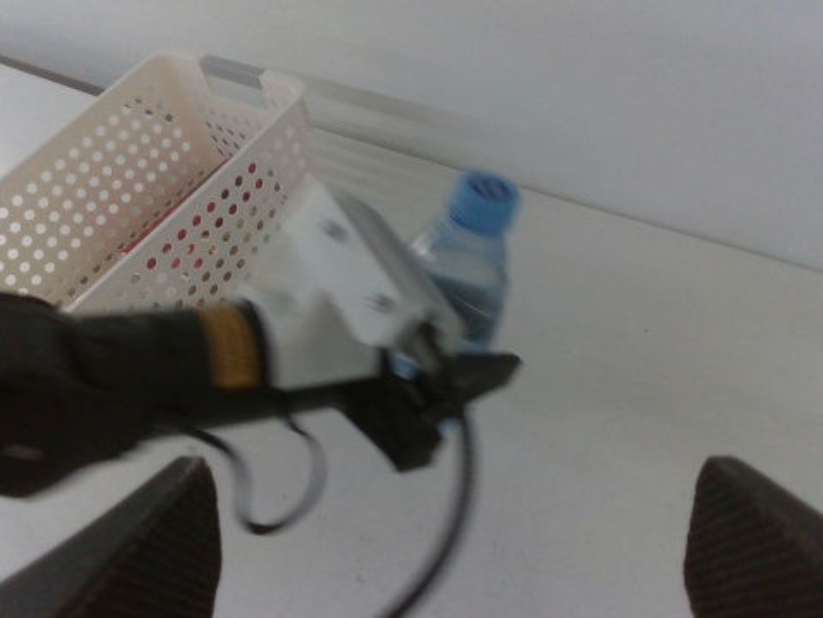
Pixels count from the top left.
Query: Give the along-axis distance from the fingertip plane to the bottle. Report lengths in mm. Roughly is fine.
Result: 256 mm
Query: Relative to my fingertips, how far to the side is the bottle, in mm? Roughly is fine.
Result: right by 15 mm
